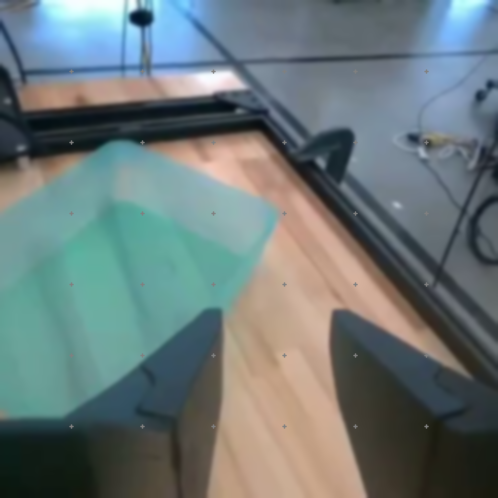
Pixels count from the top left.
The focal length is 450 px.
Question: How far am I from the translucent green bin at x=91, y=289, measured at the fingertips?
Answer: 32.0 centimeters

